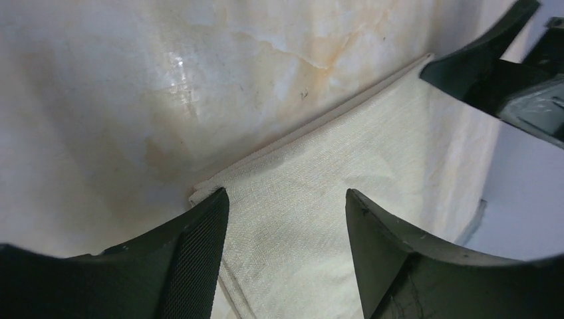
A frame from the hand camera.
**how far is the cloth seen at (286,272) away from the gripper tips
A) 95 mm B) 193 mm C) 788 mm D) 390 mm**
A

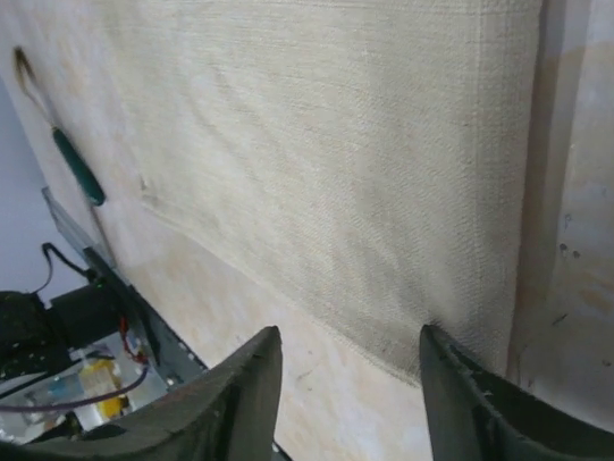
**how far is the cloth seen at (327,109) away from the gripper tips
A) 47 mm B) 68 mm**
B

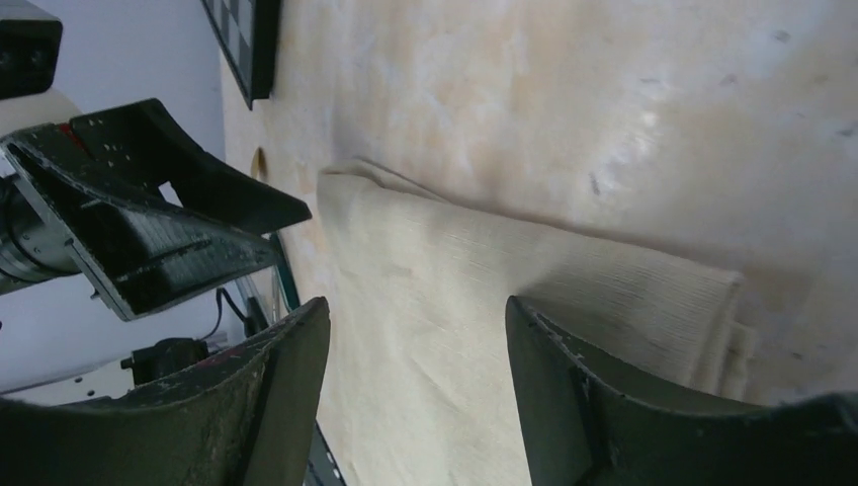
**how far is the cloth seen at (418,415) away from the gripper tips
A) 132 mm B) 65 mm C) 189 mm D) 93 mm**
A

